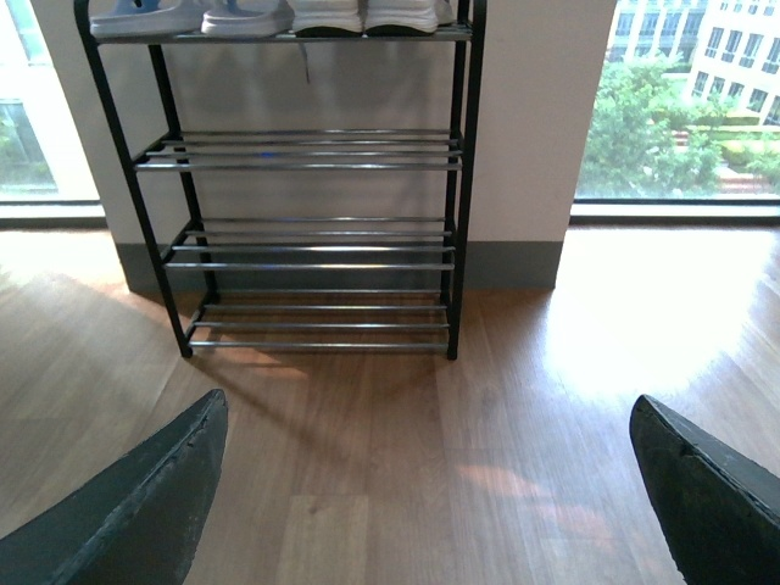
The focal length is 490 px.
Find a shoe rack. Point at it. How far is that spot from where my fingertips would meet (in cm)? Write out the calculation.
Where the fingertips would meet: pixel (428, 407), depth ≈ 10.0 cm
Shoe rack: pixel (212, 238), depth ≈ 104.7 cm
Ahead = object depth - fingertip depth = 104.7 - 10.0 = 94.7 cm
Right of the fingertips ≈ -39.2 cm
Down from the fingertips ≈ -15.3 cm
Distance = √(ahead² + right² + down²) = √(94.7² + (-39.2)² + (-15.3)²) = 103.6 cm
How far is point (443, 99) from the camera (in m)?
0.878
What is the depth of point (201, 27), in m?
0.588
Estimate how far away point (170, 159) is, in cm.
83.5
